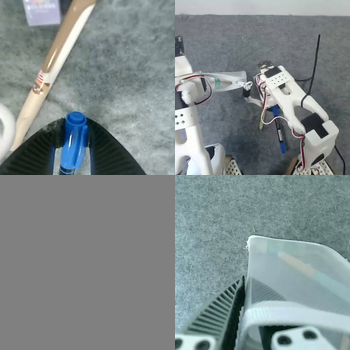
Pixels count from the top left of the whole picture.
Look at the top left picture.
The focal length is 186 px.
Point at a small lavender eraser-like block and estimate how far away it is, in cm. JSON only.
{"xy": [41, 4], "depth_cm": 9.1}
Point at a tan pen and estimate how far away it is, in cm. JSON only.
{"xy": [55, 56], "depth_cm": 11.0}
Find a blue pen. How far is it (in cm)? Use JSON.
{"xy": [73, 137], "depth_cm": 11.9}
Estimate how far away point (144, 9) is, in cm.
11.0
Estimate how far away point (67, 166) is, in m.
0.127
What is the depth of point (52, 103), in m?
0.139
